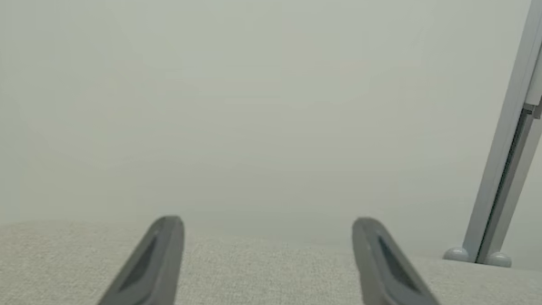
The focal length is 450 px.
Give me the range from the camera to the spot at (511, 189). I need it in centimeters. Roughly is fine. Around 70 centimeters.
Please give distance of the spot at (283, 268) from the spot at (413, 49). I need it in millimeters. Around 411 millimeters.
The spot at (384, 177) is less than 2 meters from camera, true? Yes.
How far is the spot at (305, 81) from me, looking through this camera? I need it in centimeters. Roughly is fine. Around 70 centimeters.
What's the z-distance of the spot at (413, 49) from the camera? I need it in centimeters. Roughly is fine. Around 66 centimeters.
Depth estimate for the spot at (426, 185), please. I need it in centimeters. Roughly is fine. Around 72 centimeters.
